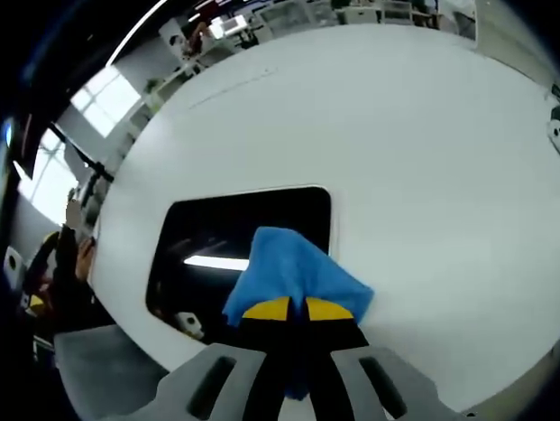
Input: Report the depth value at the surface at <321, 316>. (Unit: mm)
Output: 83mm.
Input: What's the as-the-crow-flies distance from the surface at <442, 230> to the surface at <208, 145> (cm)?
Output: Estimated: 33.7cm.
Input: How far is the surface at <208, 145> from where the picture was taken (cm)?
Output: The camera is 29.6cm from the surface at <208, 145>.
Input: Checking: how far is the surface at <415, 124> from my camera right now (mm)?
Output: Approximately 165mm.
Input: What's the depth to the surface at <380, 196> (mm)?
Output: Close to 148mm.
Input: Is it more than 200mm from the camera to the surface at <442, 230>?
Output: no
